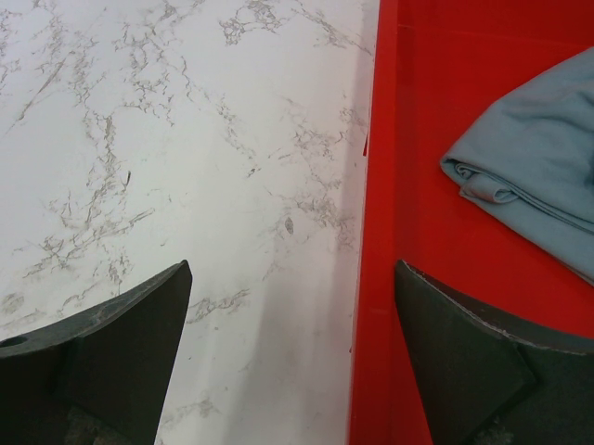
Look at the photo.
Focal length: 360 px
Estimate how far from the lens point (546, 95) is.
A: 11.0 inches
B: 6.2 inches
A
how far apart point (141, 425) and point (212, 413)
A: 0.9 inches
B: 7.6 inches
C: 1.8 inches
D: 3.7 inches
D
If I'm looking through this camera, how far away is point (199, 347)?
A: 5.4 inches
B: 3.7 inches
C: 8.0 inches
C
